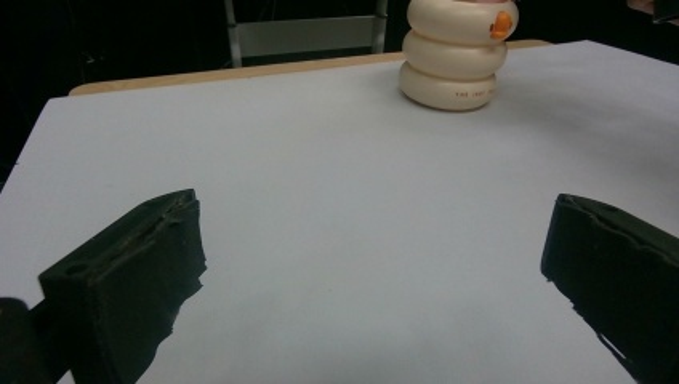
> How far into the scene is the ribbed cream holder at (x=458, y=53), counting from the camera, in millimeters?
317 mm.
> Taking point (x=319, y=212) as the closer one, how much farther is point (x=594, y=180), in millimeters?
41 mm.
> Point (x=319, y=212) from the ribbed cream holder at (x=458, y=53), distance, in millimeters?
206 mm.
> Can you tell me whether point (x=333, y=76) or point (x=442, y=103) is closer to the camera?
Point (x=442, y=103).
